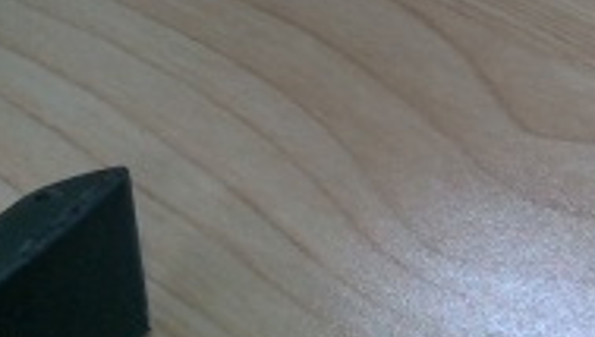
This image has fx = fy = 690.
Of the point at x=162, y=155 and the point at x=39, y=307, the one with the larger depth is the point at x=162, y=155.
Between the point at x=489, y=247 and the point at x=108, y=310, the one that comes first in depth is the point at x=108, y=310.
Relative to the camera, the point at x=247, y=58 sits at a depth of twelve centimetres.
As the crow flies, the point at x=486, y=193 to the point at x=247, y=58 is five centimetres.
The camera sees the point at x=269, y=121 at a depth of eleven centimetres.
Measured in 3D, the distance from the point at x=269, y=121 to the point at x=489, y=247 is four centimetres.
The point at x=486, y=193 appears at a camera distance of ten centimetres.
